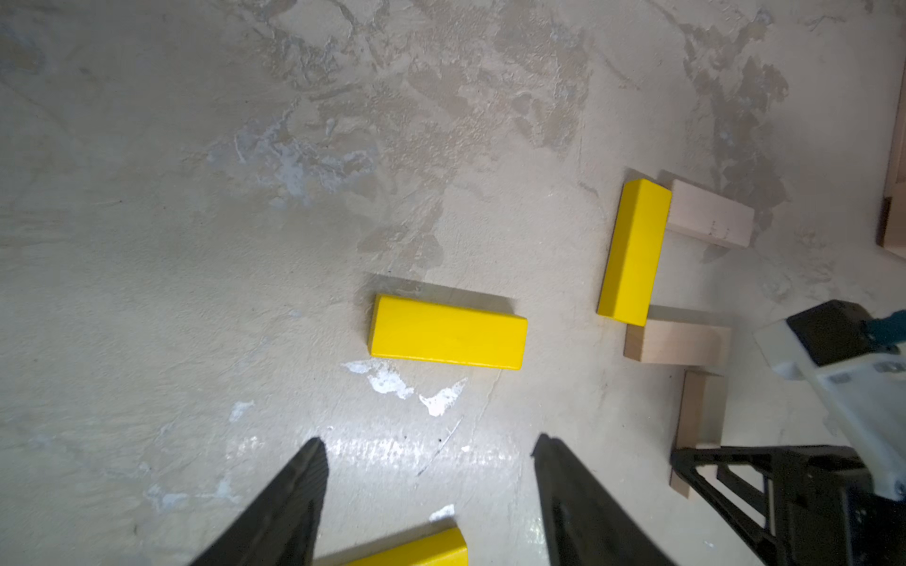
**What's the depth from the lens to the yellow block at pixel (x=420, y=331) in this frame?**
~17.1 cm.

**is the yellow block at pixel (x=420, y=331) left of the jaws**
Yes.

